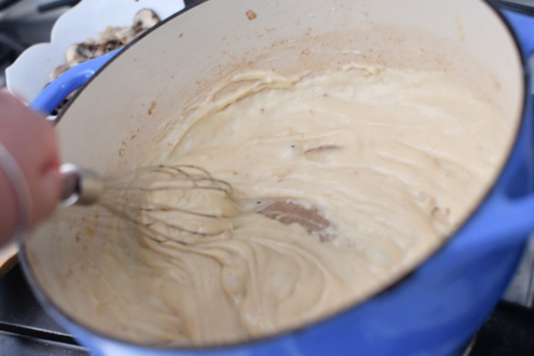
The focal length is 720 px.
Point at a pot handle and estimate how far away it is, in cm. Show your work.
Location: (69, 83)
Endpoints: (34, 109), (121, 48)
Size in pixels = sqrt((121 - 34)**2 + (109 - 48)**2) = 106 px
Real size ~ 7.0 cm
Distance = focal length * real size / size in pixels = 720 * 7.0 / 106 = 47.5 cm
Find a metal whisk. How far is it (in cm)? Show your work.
Location: (157, 199)
Endpoints: (64, 184), (230, 212)
Size in pixels = sqrt((230 - 64)**2 + (212 - 184)**2) = 168 px
Real size ~ 11.7 cm
Distance = focal length * real size / size in pixels = 720 * 11.7 / 168 = 50.1 cm
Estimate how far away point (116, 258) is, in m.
0.470
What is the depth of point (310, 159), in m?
0.525
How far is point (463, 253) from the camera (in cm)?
32.2
